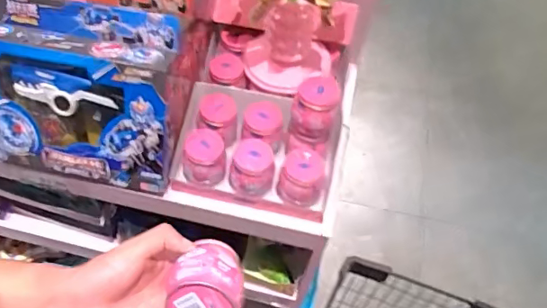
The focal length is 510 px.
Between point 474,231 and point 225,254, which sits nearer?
point 225,254

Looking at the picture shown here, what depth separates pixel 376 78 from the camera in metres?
2.13

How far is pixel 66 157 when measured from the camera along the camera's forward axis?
2.339 ft

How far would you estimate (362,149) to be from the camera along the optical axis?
1.95 m

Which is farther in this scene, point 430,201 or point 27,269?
point 430,201

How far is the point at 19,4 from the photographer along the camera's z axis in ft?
2.15

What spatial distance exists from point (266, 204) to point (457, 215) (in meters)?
1.35

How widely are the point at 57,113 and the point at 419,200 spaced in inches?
57.82

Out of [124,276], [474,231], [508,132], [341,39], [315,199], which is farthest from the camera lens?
[508,132]

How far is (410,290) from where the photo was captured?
985 mm

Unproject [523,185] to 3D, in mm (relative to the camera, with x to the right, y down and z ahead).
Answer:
(915, 116, 2028)

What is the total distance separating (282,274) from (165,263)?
0.52 m

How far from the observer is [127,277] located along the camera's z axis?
416 mm

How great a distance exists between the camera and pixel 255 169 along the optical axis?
2.300 ft

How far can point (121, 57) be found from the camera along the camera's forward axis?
2.077ft

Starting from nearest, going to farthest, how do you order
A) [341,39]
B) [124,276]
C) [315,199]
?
[124,276]
[315,199]
[341,39]

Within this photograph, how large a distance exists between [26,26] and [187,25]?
0.22 meters

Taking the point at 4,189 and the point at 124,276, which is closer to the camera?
the point at 124,276

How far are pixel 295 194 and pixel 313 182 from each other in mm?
31

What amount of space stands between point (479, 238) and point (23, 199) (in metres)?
1.53

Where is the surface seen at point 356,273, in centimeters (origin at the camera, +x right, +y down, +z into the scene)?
(15.5, 22.9, 100.0)

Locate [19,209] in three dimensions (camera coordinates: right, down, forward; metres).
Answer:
(-0.536, 0.117, 1.008)

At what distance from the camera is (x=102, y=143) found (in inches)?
27.28
